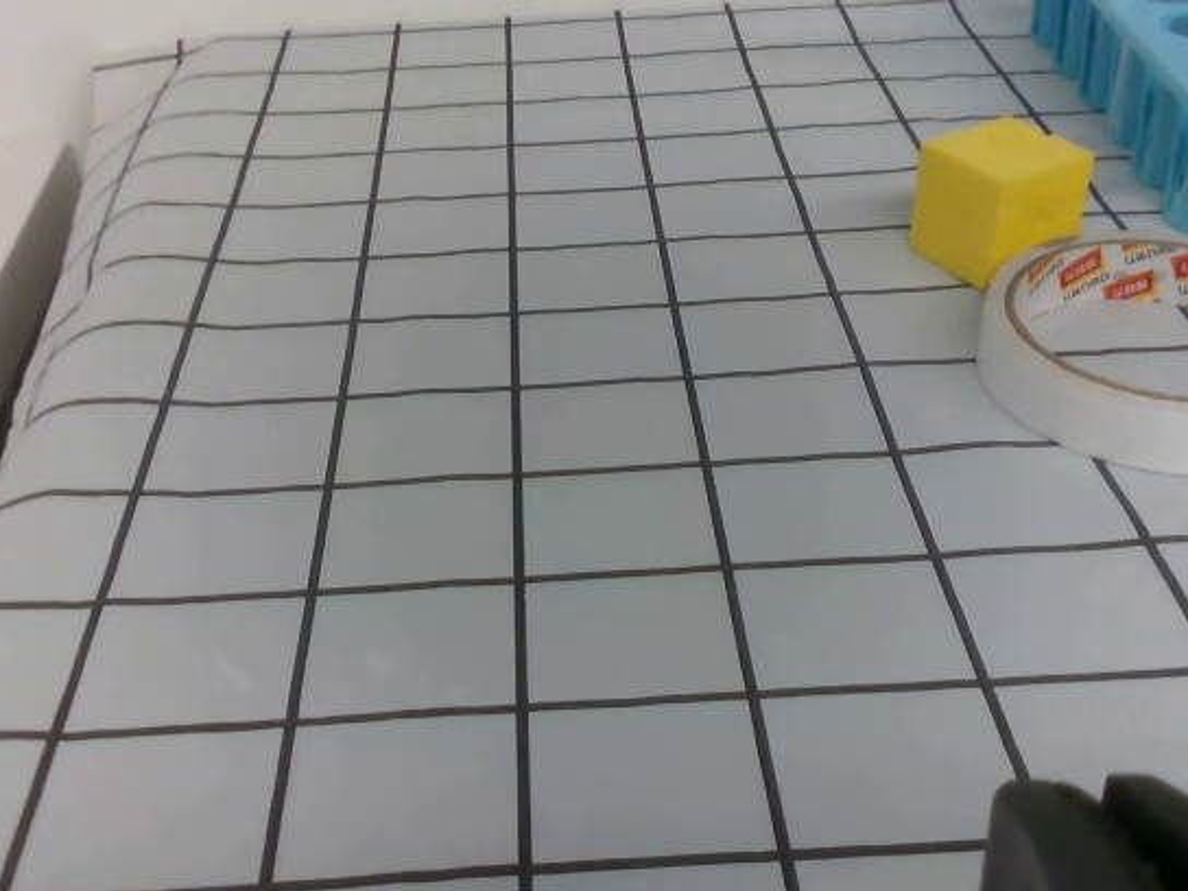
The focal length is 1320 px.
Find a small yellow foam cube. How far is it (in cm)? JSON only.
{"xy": [1001, 184], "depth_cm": 39.5}
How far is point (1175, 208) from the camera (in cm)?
44.8
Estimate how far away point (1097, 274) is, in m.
0.41
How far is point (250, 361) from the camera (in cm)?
40.5
